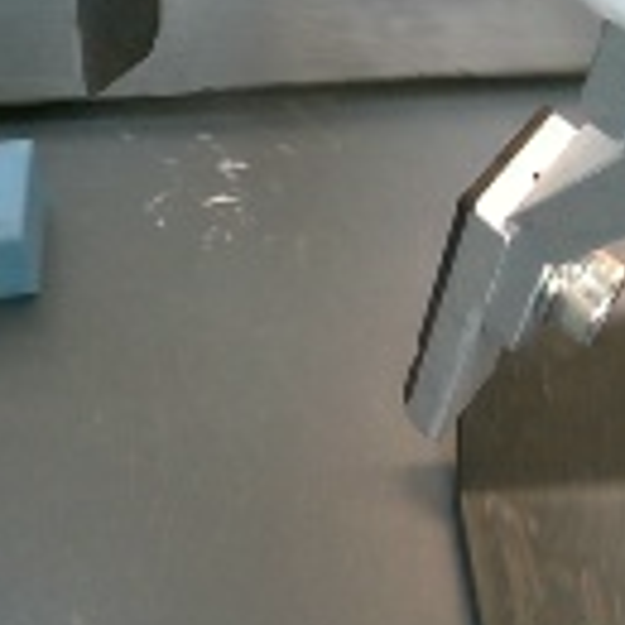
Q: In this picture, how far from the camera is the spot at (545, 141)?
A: around 12 cm
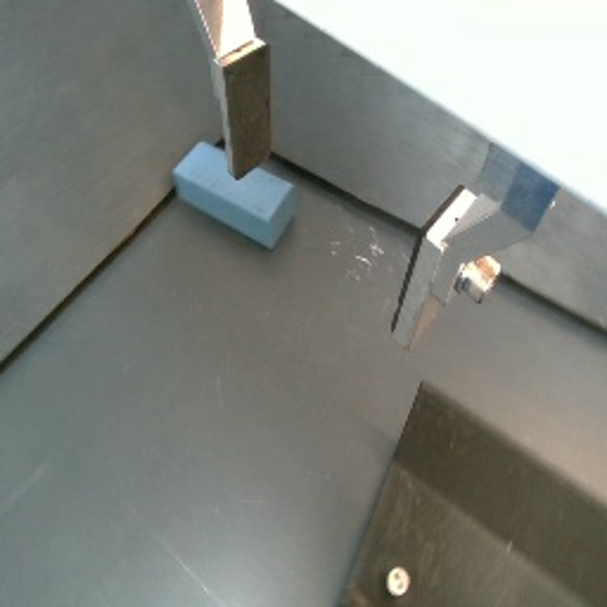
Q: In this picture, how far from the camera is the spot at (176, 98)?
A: around 35 cm
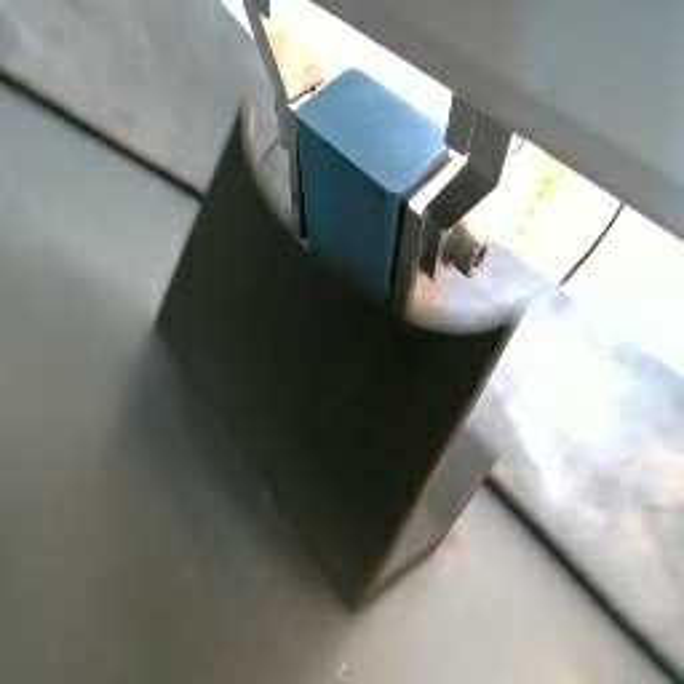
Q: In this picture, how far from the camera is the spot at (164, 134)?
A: around 42 cm
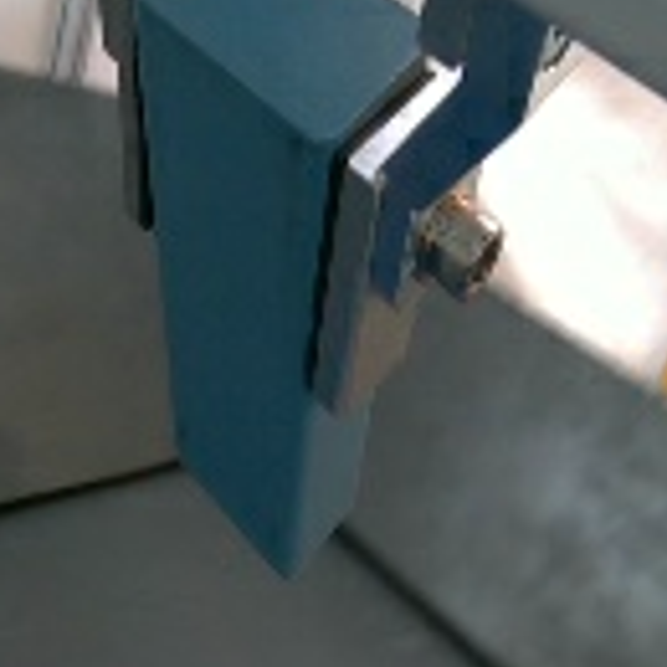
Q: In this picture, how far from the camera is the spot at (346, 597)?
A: around 54 cm
